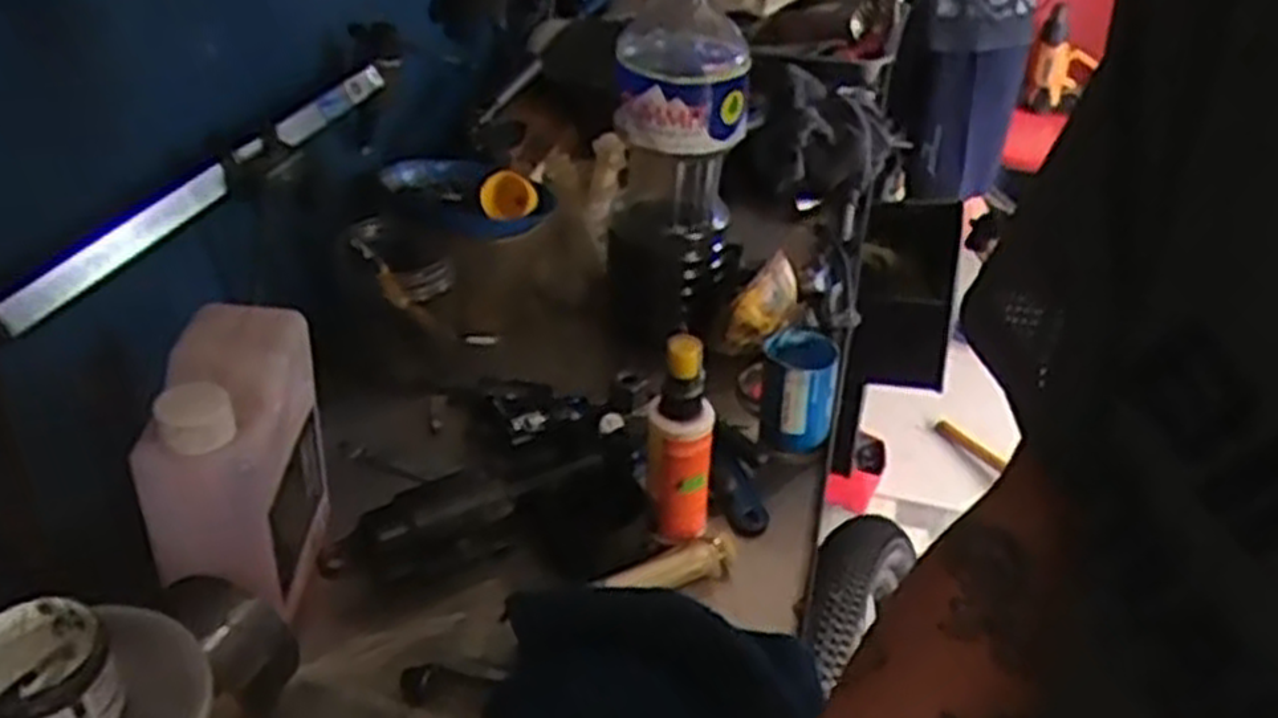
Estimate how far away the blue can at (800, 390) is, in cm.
77.5
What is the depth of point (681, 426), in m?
0.65
